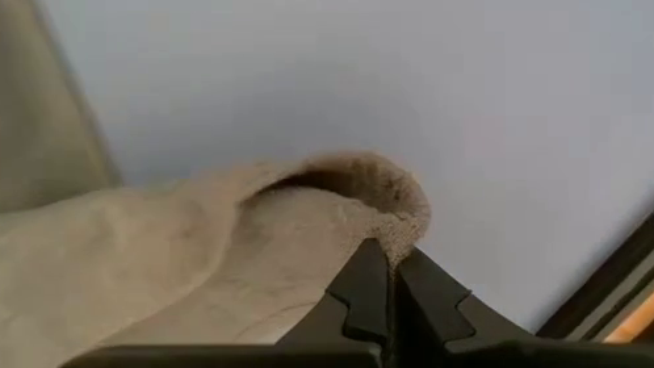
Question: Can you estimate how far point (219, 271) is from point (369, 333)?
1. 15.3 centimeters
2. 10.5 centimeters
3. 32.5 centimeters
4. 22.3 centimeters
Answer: 1. 15.3 centimeters

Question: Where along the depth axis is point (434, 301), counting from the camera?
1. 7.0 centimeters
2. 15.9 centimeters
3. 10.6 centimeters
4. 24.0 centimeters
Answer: 1. 7.0 centimeters

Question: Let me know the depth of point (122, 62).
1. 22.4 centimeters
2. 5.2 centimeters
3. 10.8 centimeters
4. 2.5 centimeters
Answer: 1. 22.4 centimeters

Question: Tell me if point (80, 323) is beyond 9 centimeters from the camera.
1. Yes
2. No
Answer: 1. Yes

